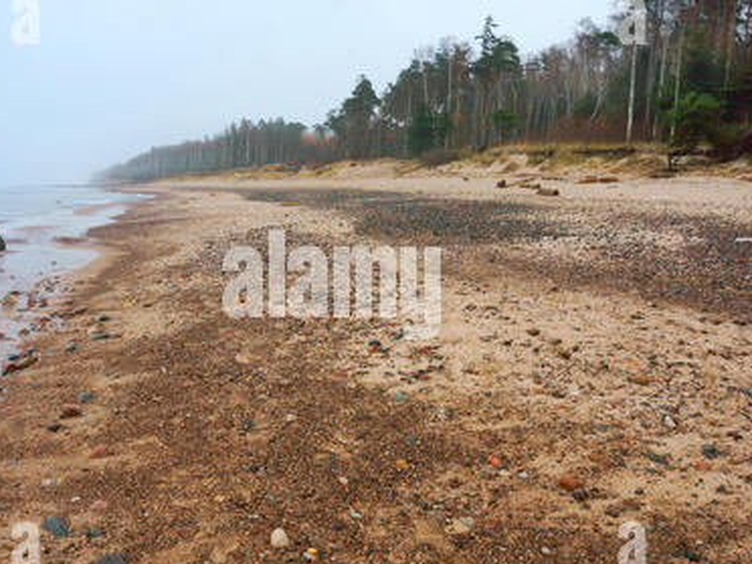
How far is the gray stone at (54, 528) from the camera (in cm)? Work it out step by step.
Endpoints: (40, 526), (68, 526)
Real size ≈ 18.5 cm
Size in the image = 68 − 40 = 28 px
Focal length ≈ 470 px
Depth = focal length × real size / size in the image = 470 × 18.5 / 28 = 310.5 cm
